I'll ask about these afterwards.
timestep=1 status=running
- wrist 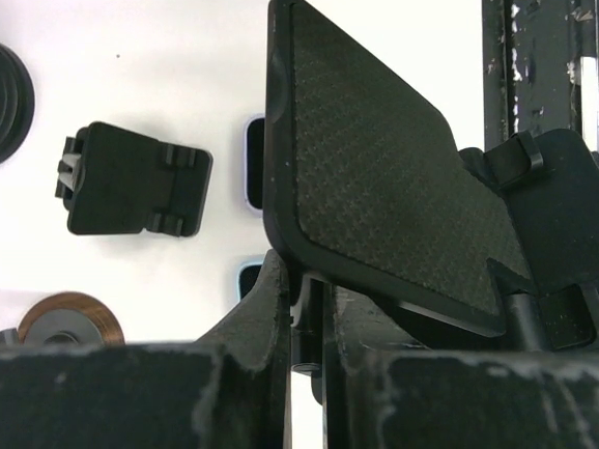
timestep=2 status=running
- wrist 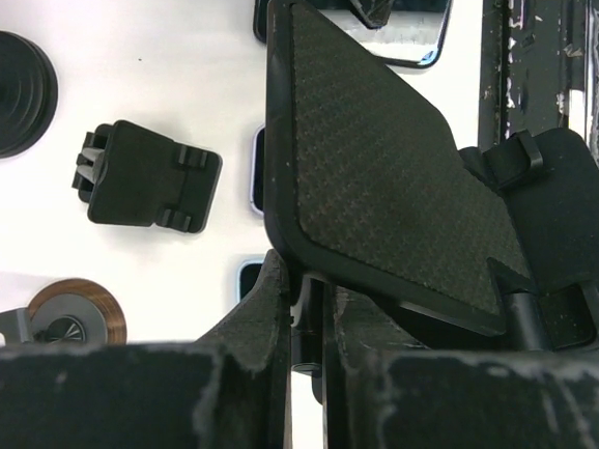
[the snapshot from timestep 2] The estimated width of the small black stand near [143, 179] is 6.8 cm.
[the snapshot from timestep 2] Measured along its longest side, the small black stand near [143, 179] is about 11.0 cm.
